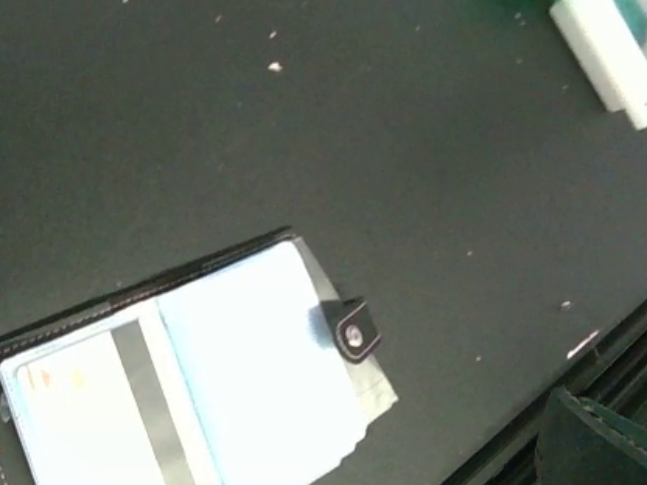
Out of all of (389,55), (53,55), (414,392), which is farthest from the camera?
(389,55)

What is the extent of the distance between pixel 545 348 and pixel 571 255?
0.251ft

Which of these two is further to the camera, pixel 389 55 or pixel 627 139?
pixel 627 139

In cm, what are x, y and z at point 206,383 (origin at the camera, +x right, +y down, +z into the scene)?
(-4.6, 5.5, 23.9)

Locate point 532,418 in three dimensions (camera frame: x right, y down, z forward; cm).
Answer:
(12.3, 10.5, 38.3)

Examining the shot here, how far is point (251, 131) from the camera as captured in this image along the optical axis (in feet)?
0.938

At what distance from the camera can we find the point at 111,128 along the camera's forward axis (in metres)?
0.241

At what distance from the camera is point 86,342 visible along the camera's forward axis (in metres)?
0.211

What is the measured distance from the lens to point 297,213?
29.4 centimetres

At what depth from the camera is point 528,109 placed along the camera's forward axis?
1.445ft

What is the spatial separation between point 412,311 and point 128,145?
0.172 meters

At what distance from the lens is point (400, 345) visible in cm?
32.2

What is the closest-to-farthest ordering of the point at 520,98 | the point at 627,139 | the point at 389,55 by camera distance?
the point at 389,55 < the point at 520,98 < the point at 627,139

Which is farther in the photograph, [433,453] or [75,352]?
[433,453]

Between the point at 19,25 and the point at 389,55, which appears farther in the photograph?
the point at 389,55

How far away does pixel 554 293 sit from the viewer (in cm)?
41.9

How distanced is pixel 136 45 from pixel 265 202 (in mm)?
90

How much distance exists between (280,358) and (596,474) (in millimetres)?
184

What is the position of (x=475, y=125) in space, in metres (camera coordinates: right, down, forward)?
(0.095, -0.075, 0.398)

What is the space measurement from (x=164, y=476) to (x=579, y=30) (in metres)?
0.426

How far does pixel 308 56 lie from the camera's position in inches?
12.48

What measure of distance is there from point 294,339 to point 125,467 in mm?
87

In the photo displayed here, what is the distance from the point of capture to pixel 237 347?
24.8 centimetres
